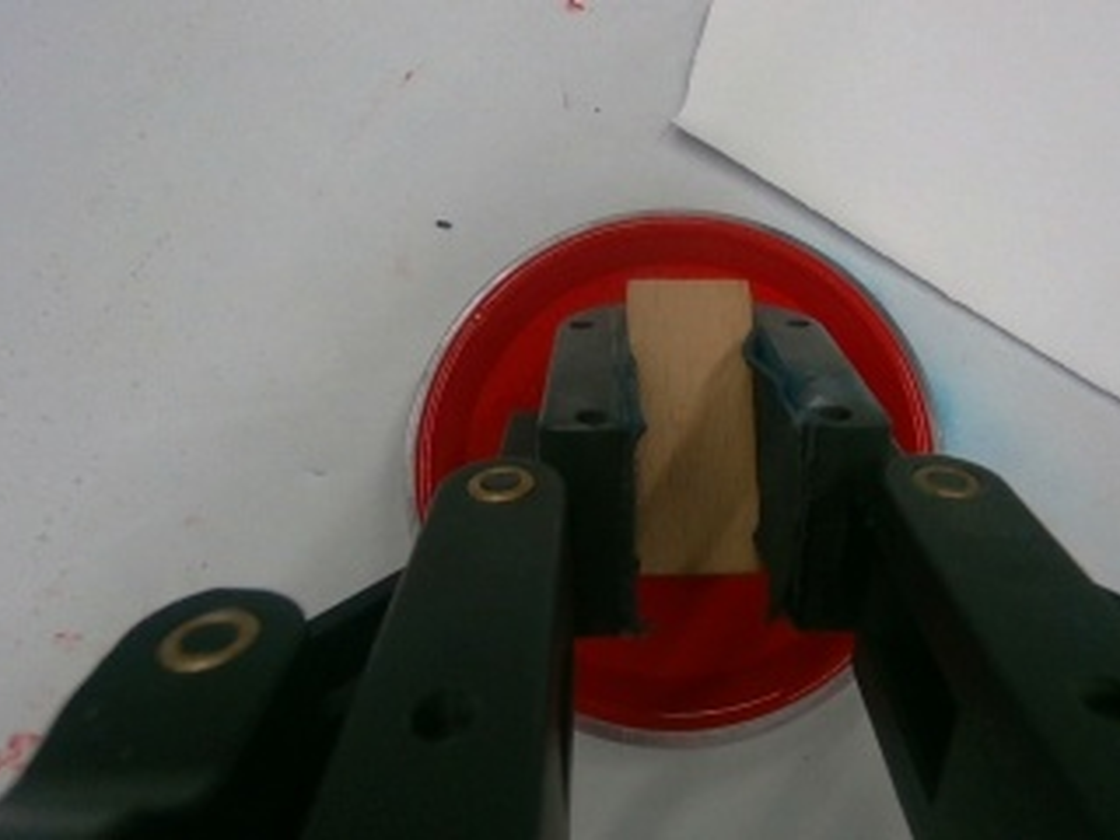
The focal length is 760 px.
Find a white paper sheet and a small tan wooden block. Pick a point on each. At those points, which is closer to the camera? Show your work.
White paper sheet: at (1104, 162), depth ≈ 13.3 cm
Small tan wooden block: at (687, 313), depth ≈ 9.7 cm
Comparison: 9.7 < 13.3
Answer: small tan wooden block
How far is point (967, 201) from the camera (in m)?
0.132
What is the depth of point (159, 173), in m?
0.137
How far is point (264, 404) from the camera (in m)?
0.128
